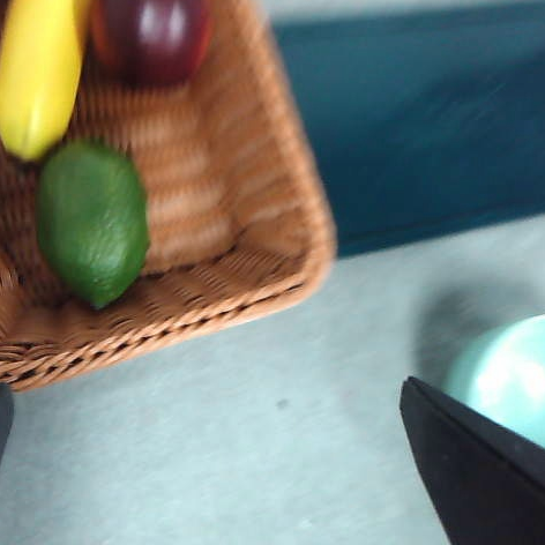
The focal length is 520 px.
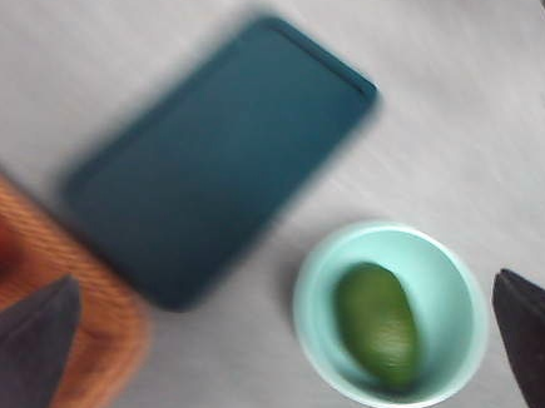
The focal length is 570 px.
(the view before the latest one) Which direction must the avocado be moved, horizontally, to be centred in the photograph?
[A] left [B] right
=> B
